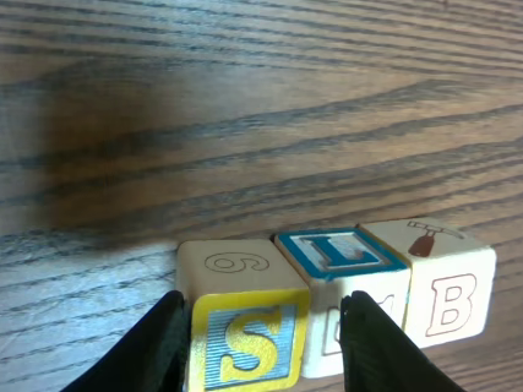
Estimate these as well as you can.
With pixel x increasing to the right, is the image centre's x minus the whitish block at 451,261's x-coordinate negative or positive? Negative
Suppose something hits the yellow-faced block at 239,282 on the side opposite the whitish block at 451,261. Does the yellow-faced block at 239,282 move left or right in the image? Right
